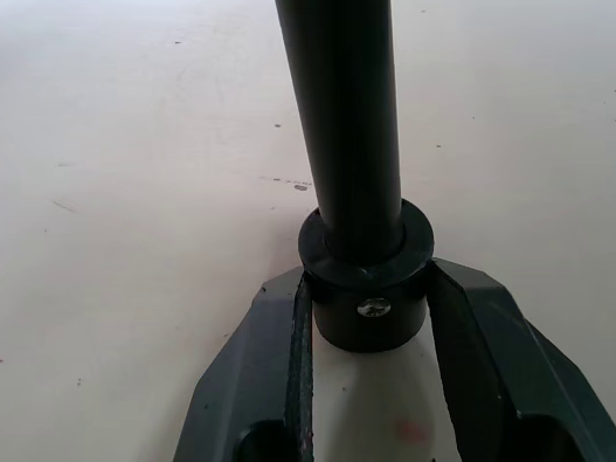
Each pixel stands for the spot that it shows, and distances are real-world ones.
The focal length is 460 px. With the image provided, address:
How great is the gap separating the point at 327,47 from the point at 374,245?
38mm

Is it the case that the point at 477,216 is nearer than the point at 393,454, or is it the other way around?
the point at 393,454

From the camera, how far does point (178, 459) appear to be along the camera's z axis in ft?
0.187

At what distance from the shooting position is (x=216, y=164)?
6.06 inches

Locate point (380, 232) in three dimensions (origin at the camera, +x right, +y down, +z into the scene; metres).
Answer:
(0.013, 0.000, 0.085)

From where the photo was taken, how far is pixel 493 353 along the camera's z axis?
0.064 metres

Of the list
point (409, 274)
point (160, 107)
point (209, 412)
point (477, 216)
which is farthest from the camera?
point (160, 107)

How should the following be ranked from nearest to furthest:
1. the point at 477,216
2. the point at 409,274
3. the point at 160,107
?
the point at 409,274 < the point at 477,216 < the point at 160,107

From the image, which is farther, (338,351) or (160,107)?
(160,107)

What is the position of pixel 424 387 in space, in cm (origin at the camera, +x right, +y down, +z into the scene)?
(2.5, 3.4, 9.8)

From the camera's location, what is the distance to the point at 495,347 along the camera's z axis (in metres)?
0.064

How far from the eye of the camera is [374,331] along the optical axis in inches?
3.66

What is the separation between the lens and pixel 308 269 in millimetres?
90

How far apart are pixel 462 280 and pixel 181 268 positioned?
2.94 inches

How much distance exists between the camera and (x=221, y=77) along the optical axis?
0.196 m

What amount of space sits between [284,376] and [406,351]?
1.87 inches

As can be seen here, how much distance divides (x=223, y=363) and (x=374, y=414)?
1.67 inches

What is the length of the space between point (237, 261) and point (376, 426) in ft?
0.178

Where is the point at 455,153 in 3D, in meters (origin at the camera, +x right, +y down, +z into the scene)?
(0.049, -0.025, 0.150)

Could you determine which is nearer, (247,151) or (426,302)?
(426,302)

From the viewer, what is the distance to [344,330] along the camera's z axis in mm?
95

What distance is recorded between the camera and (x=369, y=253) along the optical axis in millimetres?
87
